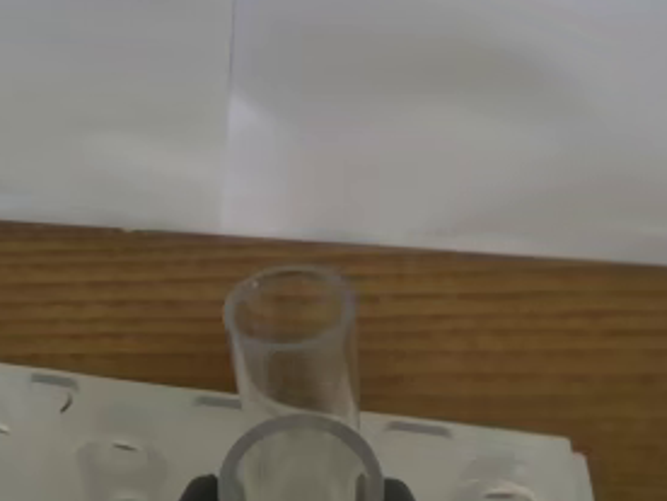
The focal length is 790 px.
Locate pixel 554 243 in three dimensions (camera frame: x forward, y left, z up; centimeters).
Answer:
(31.5, -8.6, 0.3)

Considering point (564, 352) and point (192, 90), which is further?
point (564, 352)

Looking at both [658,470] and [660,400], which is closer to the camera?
[658,470]

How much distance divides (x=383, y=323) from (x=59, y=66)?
138mm

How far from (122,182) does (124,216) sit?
0.051ft

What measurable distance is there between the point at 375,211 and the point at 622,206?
3.67 inches

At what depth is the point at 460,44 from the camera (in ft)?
0.839

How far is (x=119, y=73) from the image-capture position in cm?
25.7

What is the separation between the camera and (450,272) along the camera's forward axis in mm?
306

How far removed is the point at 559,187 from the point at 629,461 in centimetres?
10.1

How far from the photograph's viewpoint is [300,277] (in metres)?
0.289

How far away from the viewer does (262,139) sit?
0.908ft

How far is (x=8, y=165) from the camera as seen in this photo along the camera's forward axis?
27.9cm

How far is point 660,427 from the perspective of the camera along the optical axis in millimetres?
264

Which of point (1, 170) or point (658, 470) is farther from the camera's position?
point (1, 170)

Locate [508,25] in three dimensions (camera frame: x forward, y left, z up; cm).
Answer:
(25.2, -5.4, 7.0)

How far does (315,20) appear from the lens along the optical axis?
0.813 feet
